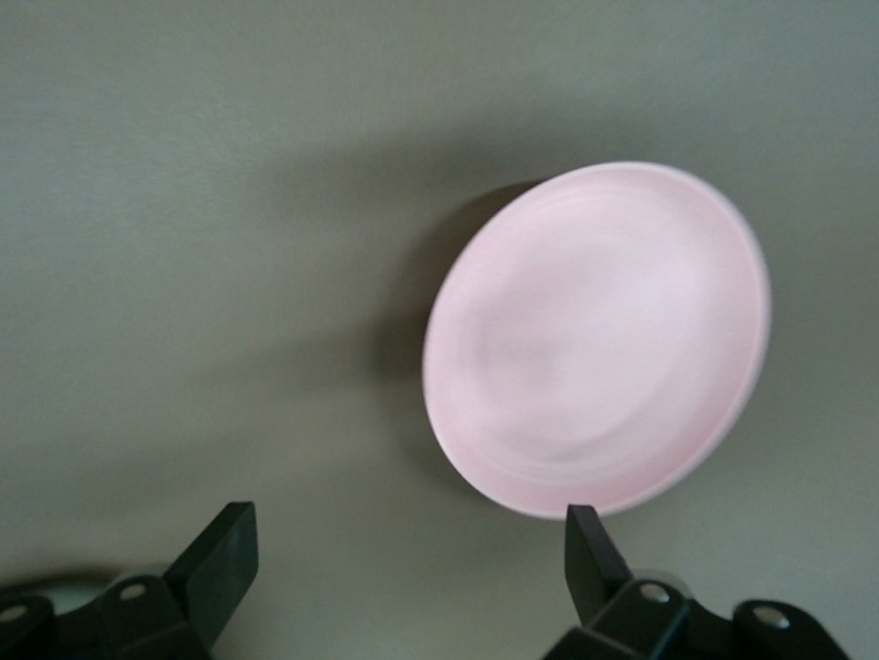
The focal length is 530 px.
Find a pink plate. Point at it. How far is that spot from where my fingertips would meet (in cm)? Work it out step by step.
Where the fingertips would meet: pixel (410, 537), depth ~ 16.4 cm
Pink plate: pixel (599, 326), depth ~ 30.2 cm
Forward = object depth - fingertip depth = 30.2 - 16.4 = 13.8 cm
Right of the fingertips ~ 9.9 cm
Down from the fingertips ~ -6.8 cm
Distance = sqrt(forward**2 + right**2 + down**2) = sqrt(13.8**2 + 9.9**2 + (-6.8)**2) = 18.3 cm
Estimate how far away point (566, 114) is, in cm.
26.5
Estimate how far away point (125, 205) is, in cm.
23.4
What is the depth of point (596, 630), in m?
0.093
